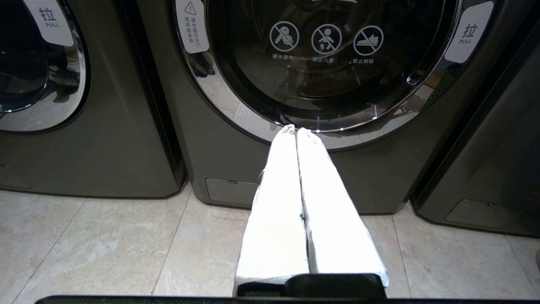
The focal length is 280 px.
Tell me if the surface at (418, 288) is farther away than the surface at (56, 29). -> Yes.
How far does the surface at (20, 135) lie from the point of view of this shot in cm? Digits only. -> 69.9
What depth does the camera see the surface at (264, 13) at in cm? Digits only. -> 46.6
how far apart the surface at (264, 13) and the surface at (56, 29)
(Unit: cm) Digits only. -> 38.4
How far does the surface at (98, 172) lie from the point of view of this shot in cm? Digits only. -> 79.8
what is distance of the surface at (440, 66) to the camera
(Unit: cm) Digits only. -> 50.0
